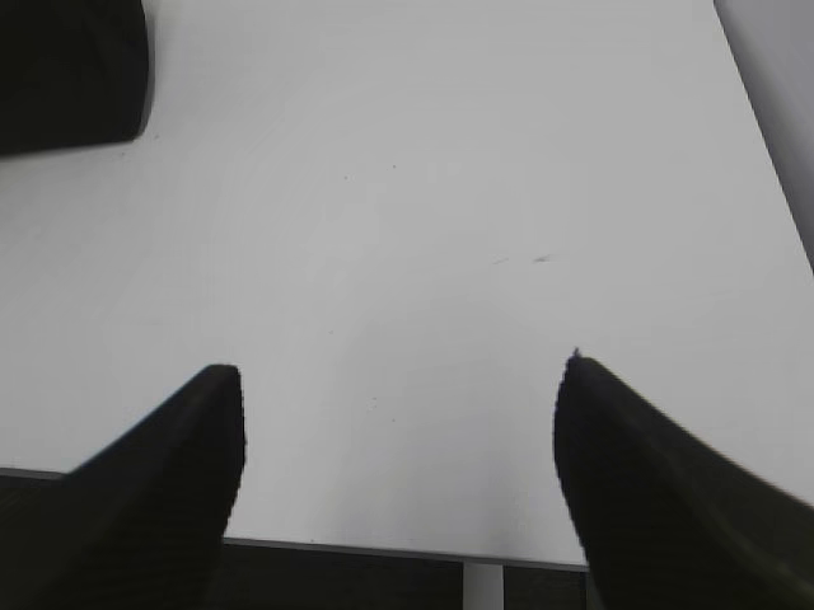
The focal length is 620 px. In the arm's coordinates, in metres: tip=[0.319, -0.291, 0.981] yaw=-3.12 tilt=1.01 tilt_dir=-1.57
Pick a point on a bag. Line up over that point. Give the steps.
Bag: at (71, 71)
Spot straight below the gripper: (379, 576)
Gap right in the image ≈ -0.195 m
Gap up in the image ≈ 0.281 m
Image right, in the arm's axes = (cos(yaw), sin(yaw)) = (cos(-3.12), sin(-3.12)) = (-1.000, -0.022)
Image up, in the arm's axes = (-sin(yaw), cos(yaw)) = (0.022, -1.000)
Move = gap right * image right + gap up * image up = -0.195 * (-1.000, -0.022) + 0.281 * (0.022, -1.000) = (0.201, -0.277) m
New position = tip + move = (0.319, -0.291) + (0.201, -0.277) = (0.520, -0.568) m
Distance to move = sqrt(0.201^2 + (-0.277)^2) = 0.342 m
Lined up to begin with (within 0.02 m)? 0.342 >= 0.02, so no
